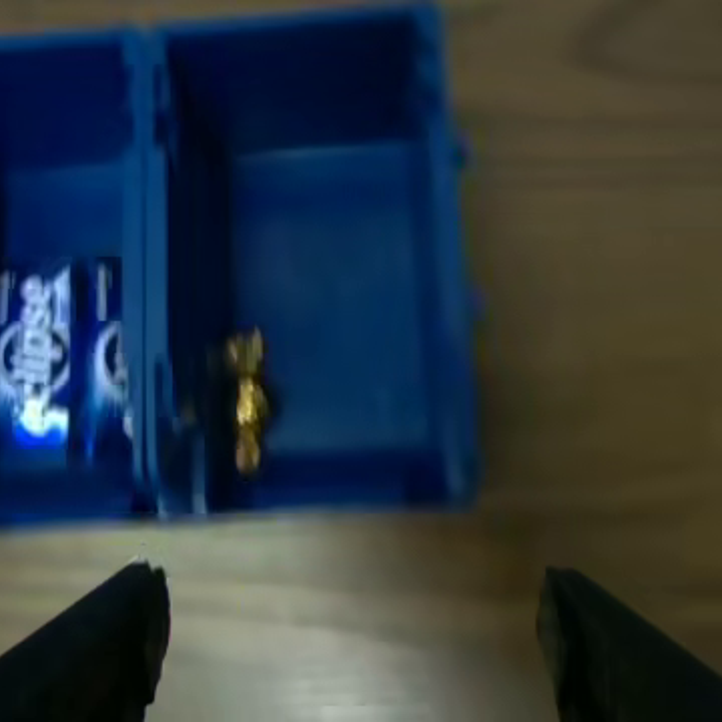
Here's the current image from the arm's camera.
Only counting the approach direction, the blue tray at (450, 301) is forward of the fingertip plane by 11 centimetres.
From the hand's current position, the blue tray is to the right.
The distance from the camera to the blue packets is 25 centimetres.
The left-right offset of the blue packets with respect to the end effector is 12 centimetres to the left.
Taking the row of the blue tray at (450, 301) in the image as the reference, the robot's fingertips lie below it.
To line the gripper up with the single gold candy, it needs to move 5 centimetres to the left.
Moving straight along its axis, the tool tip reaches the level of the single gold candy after 15 centimetres.
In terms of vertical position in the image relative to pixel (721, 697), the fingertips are further up.
